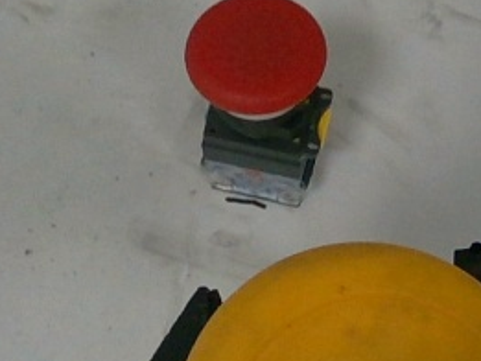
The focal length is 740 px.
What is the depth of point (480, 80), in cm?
27.5
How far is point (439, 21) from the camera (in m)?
0.287
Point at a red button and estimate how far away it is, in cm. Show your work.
Pixel: (255, 54)
Edge pixels: (185, 54), (325, 54)
Size in the image = 325 - 185 = 140 px
True size ≈ 3.8 cm
Distance = focal length · true size / size in the image = 740 · 3.8 / 140 = 20.1 cm
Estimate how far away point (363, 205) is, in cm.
25.5
